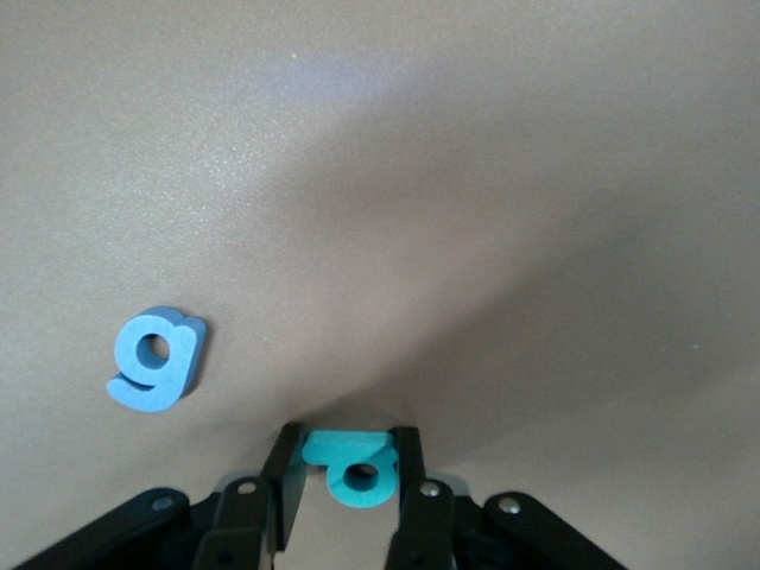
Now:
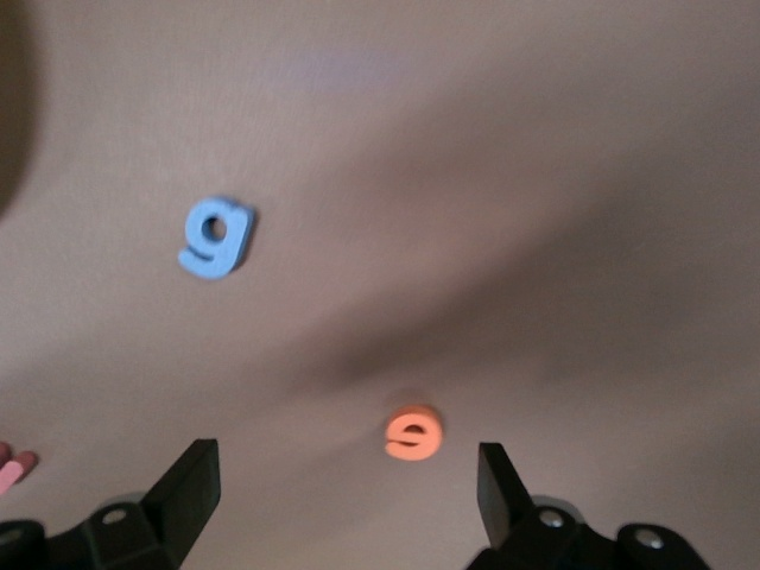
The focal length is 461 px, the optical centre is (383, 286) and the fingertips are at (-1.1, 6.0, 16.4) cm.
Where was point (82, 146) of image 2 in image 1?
out of view
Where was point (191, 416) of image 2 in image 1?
out of view
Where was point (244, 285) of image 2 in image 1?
[195, 414]
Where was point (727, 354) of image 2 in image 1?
out of view
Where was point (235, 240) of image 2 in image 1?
[183, 361]
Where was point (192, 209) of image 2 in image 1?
[124, 328]
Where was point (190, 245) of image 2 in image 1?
[122, 372]
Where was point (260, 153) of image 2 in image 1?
[212, 251]
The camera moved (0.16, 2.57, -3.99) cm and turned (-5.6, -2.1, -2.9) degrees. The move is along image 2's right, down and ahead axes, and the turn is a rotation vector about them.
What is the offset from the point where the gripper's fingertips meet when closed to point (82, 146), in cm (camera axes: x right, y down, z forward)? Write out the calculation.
Same point in image 1: out of view, so can't triangulate
Estimated depth ~ 18.3 cm
Right of the camera ~ -12.1 cm
Down from the camera ~ -5.6 cm
Offset = (right, down, depth) - fingertips = (-12.1, -5.6, 18.3) - (-1.1, 6.0, 16.4) = (-11.0, -11.6, 1.9) cm
If I closed now, would that point be between the fingertips? no
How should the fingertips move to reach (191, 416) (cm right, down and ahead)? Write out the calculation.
Same point in image 1: out of view, so can't triangulate
Estimated depth ~ 21.9 cm
Right of the camera = (x - centre x) * depth / focal length = (191 - 383) * 21.9 / 461 = -9.1 cm
Down from the camera = (y - centre y) * depth / focal length = (416 - 286) * 21.9 / 461 = 6.2 cm
Offset = (right, down, depth) - fingertips = (-9.1, 6.2, 21.9) - (-1.1, 6.0, 16.4) = (-8.0, 0.2, 5.5) cm
If I closed now, would that point be between the fingertips? no
